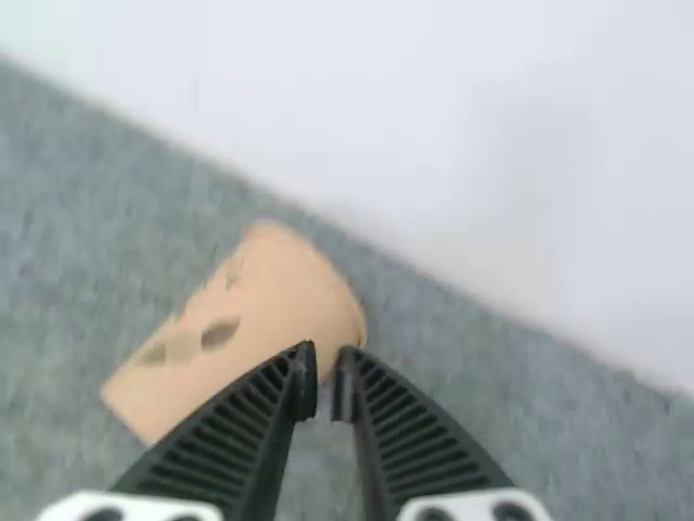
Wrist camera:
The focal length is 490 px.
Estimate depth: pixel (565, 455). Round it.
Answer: 25 centimeters
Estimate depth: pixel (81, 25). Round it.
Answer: 26 centimeters
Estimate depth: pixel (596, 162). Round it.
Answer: 22 centimeters
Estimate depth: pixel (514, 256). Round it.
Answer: 28 centimeters
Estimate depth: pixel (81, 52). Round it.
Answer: 27 centimeters
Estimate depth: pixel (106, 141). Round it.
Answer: 26 centimeters
